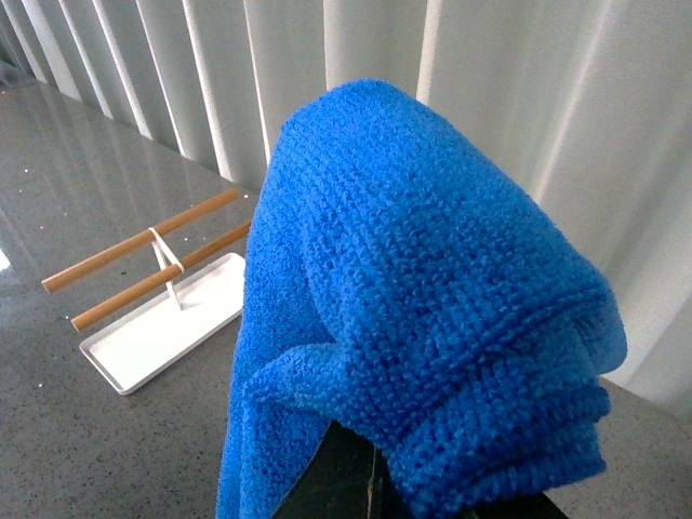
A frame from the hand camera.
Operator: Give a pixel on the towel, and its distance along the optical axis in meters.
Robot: 431,314, 0.07 meters
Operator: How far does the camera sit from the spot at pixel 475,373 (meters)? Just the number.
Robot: 0.06
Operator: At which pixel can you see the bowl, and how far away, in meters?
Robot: no bowl in this image
